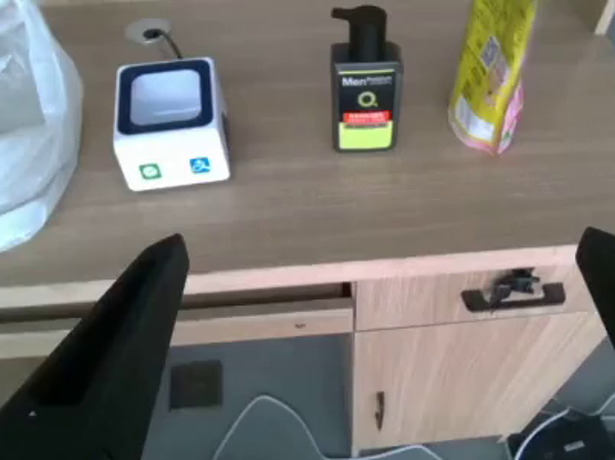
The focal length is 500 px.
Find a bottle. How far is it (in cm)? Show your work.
Position in the image: (367, 69)
Edge pixels: (332, 77), (401, 77)
Span in pixels = 401 − 332 = 69 px
Real span ≈ 6.1 cm
Depth = focal length × real span ÷ span in pixels = 500 × 6.1 ÷ 69 = 44.2 cm
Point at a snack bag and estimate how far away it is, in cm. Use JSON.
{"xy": [487, 93], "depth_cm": 46.5}
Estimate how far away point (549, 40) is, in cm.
63.9
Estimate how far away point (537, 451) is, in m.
1.128
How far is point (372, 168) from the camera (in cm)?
50.3
